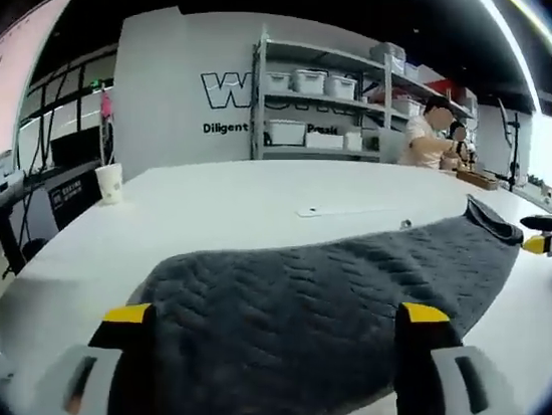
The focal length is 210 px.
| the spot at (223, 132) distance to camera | 2.39 m |
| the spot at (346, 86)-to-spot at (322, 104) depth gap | 0.63 m |
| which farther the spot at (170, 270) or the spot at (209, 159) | the spot at (209, 159) |
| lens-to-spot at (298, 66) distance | 2.27 m |
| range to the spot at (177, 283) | 0.16 m |
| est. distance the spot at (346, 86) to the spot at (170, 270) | 2.37 m |
